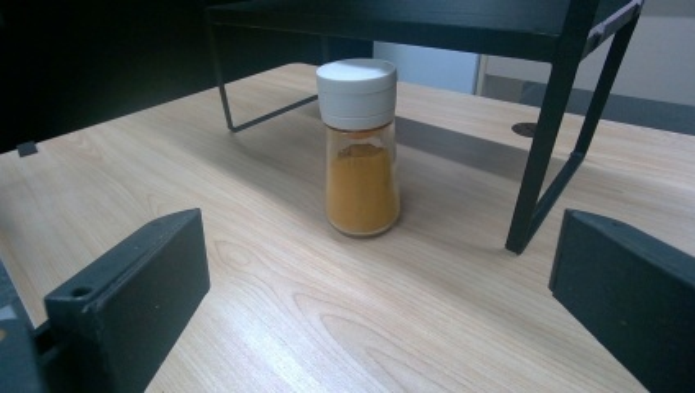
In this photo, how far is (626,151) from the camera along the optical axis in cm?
46.3

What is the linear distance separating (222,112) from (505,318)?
0.598 meters

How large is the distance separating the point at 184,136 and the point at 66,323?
23.32 inches

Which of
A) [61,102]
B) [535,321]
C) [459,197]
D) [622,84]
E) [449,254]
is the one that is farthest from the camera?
[622,84]

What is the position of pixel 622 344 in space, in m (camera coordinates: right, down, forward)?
(0.059, 0.032, 0.075)

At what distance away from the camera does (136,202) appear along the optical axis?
0.426 meters

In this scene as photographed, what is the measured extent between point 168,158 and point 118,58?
51.9 cm

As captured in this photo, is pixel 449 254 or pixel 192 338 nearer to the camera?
pixel 192 338

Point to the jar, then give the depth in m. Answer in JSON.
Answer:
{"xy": [358, 154], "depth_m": 0.304}

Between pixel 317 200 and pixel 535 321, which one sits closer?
pixel 535 321

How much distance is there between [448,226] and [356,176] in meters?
0.113

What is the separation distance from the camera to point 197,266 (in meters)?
0.087

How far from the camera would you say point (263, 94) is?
0.756m

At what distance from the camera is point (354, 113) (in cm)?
27.9

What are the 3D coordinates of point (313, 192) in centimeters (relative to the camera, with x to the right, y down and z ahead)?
(-3.9, -0.5, 42.5)

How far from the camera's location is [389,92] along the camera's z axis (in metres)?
0.278

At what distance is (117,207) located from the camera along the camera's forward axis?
420mm

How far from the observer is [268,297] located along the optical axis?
29.4cm
